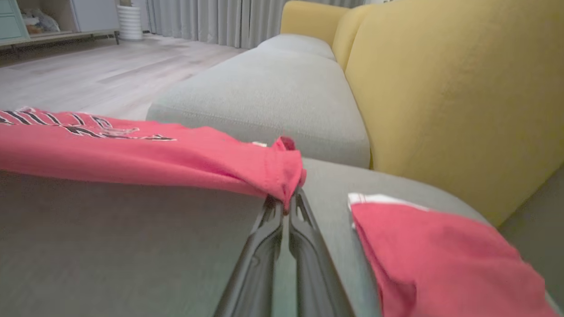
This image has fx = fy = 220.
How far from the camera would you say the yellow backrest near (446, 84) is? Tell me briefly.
Looking through the camera, the yellow backrest near (446, 84) is about 14.6 in away.
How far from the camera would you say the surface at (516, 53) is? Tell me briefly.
Looking through the camera, the surface at (516, 53) is about 12.3 in away.
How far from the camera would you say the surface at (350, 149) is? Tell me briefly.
Looking through the camera, the surface at (350, 149) is about 20.0 in away.
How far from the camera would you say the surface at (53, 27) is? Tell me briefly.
Looking through the camera, the surface at (53, 27) is about 74.7 in away.
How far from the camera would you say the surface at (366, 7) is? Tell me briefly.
Looking through the camera, the surface at (366, 7) is about 53.9 in away.
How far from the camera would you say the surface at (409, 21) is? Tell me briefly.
Looking through the camera, the surface at (409, 21) is about 22.0 in away.
